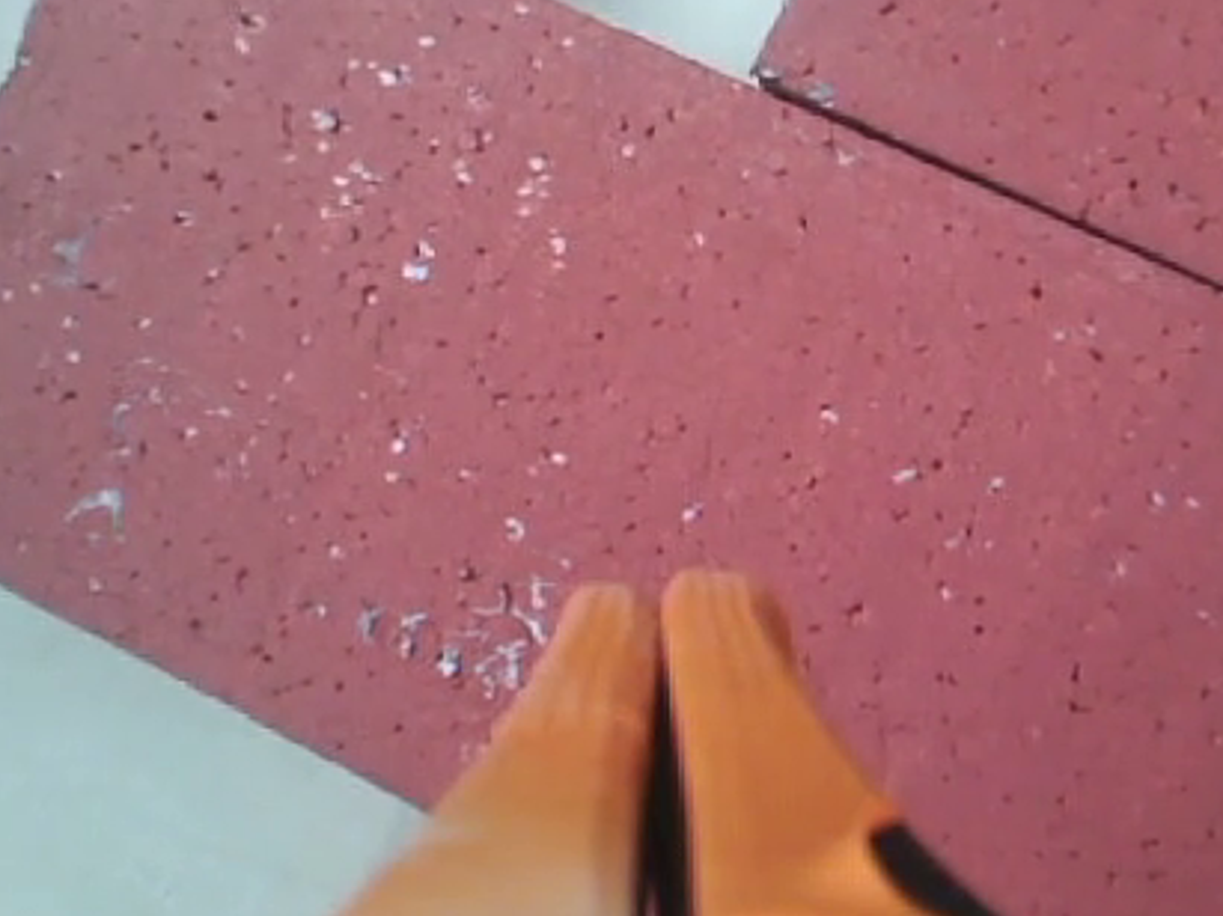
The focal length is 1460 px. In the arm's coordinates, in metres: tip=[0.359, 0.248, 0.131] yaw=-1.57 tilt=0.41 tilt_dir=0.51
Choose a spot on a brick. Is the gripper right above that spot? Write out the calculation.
Brick: at (364, 304)
Spot straight below the gripper: (794, 516)
Gap right in the image ≈ -0.067 m
Gap up in the image ≈ 0.029 m
Image right, in the arm's axes = (cos(yaw), sin(yaw)) = (cos(-1.57), sin(-1.57)) = (0.001, -1.000)
Image up, in the arm's axes = (-sin(yaw), cos(yaw)) = (1.000, 0.001)
Move = gap right × image right + gap up × image up = -0.067 × (0.001, -1.000) + 0.029 × (1.000, 0.001) = (0.029, 0.067) m
Target = tip + move = (0.359, 0.248) + (0.029, 0.067) = (0.388, 0.315) m
Distance to move = √(0.029² + 0.067²) = 0.073 m
Lined up (within 0.02 m)? 0.073 ≥ 0.02, so no
